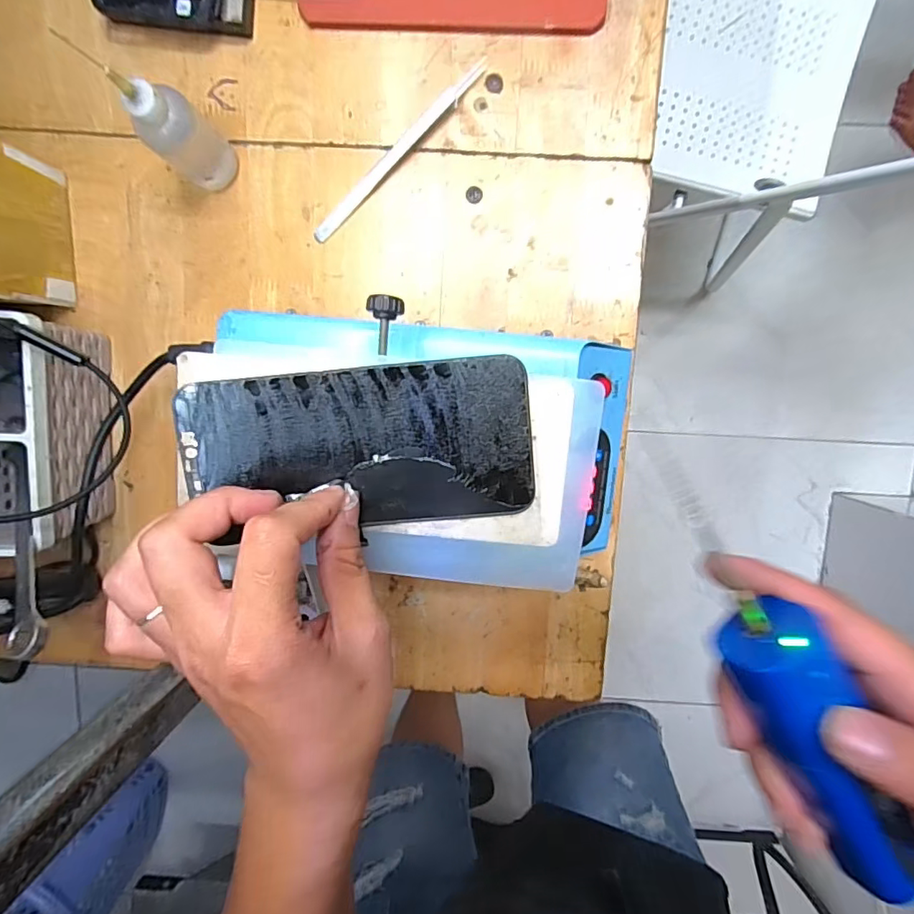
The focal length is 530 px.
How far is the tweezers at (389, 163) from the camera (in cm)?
36.0
